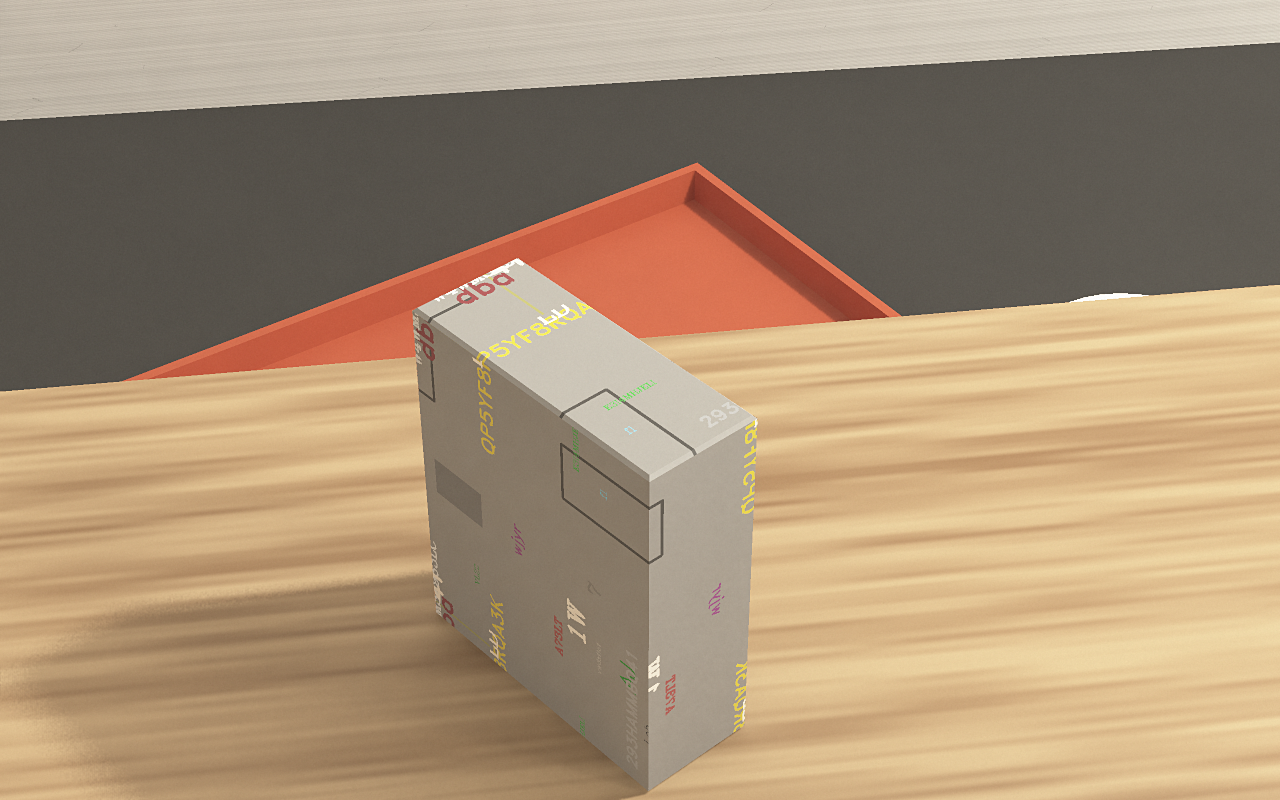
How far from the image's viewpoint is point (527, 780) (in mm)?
472

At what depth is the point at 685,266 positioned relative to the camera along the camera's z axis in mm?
1041

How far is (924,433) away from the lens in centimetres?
56.4

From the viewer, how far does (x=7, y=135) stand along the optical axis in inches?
44.82

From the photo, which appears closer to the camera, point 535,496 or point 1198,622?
point 535,496

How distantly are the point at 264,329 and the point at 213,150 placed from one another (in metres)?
0.188

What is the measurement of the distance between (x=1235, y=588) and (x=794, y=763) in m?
0.120

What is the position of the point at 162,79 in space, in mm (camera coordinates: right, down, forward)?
(-248, -166, 1146)

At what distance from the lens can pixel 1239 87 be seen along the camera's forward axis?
1176mm

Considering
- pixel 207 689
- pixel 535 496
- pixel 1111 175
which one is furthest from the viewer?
pixel 1111 175

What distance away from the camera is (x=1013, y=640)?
50.5 cm

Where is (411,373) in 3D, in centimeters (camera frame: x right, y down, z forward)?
(-6.0, -0.7, 58.3)

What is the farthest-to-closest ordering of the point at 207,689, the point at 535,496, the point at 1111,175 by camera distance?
1. the point at 1111,175
2. the point at 207,689
3. the point at 535,496

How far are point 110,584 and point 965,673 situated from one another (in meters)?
0.200

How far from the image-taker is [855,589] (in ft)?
1.700

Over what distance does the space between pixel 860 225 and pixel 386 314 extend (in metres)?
0.237

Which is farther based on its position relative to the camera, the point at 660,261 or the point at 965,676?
the point at 660,261

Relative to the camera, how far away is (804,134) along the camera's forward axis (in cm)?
113.9

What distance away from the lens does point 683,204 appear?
108.3 cm

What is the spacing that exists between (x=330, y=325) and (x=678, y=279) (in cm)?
16.4

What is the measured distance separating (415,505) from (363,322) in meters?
0.469

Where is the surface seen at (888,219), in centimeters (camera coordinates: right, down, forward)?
(12.1, -8.8, 107.8)

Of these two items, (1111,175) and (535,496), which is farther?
(1111,175)
